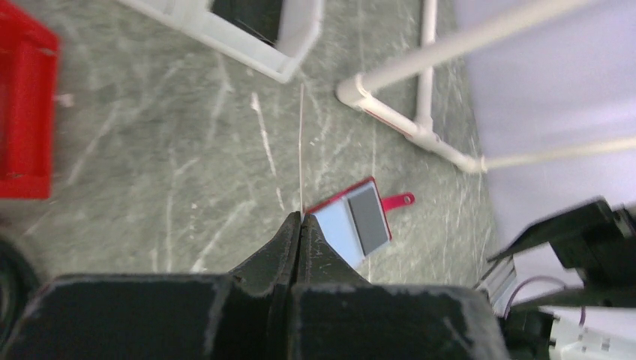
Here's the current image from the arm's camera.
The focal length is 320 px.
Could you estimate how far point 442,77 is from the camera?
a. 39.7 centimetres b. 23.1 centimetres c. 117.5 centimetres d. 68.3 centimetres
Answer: d.
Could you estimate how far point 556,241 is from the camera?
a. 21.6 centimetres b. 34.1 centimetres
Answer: b.
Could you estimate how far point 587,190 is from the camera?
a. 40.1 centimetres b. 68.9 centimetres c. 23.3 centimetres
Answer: b.
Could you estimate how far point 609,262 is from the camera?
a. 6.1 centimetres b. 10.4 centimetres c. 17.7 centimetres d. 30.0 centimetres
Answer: d.
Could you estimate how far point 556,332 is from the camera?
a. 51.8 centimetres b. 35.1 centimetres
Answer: a.
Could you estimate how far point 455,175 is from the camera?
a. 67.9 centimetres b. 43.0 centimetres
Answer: a.
